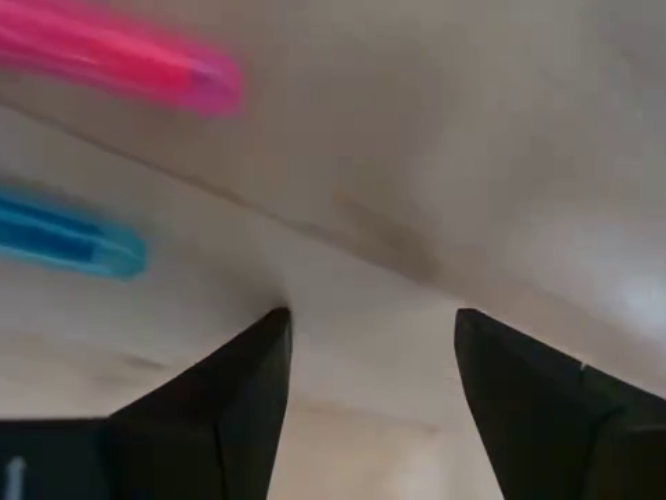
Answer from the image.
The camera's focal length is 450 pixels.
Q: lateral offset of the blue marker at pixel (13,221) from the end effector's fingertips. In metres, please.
left by 0.064
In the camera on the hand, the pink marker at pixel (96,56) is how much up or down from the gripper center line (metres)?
up by 0.060
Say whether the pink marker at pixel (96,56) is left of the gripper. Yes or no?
yes
